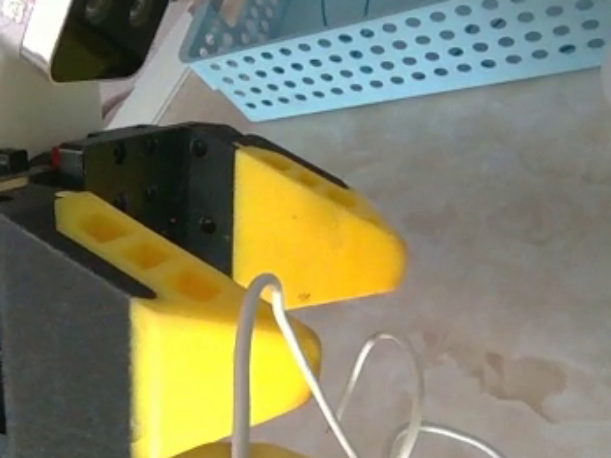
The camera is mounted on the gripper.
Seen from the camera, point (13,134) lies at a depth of 0.181 meters.
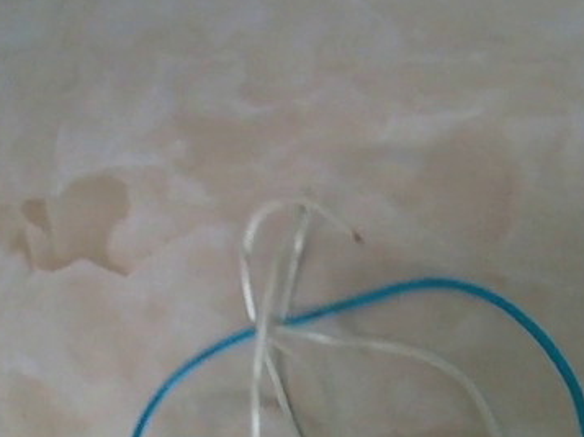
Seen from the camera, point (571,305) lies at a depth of 0.115 meters.
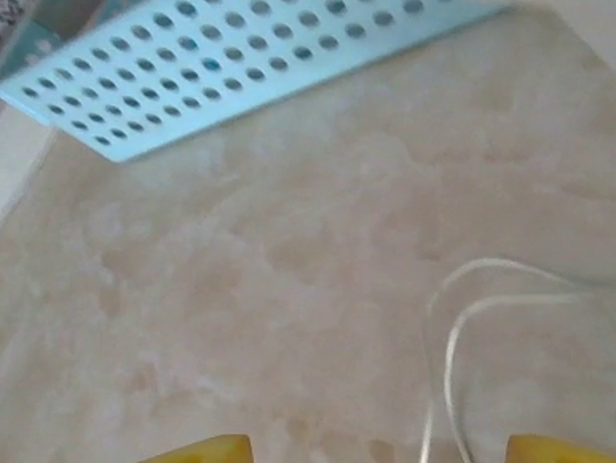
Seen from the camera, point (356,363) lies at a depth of 0.218 meters.
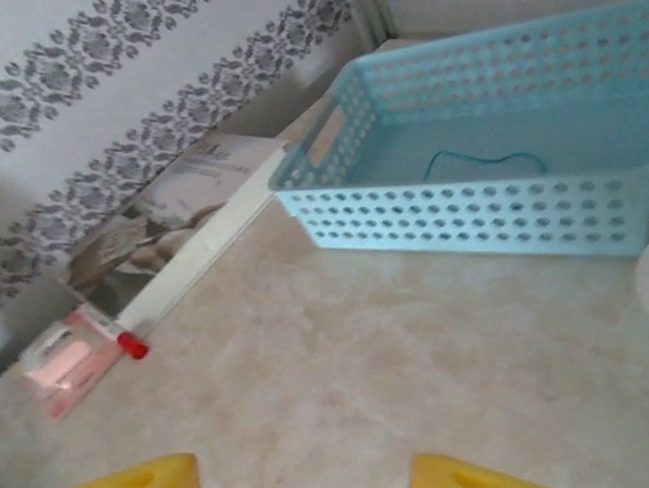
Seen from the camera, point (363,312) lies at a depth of 0.429 meters.
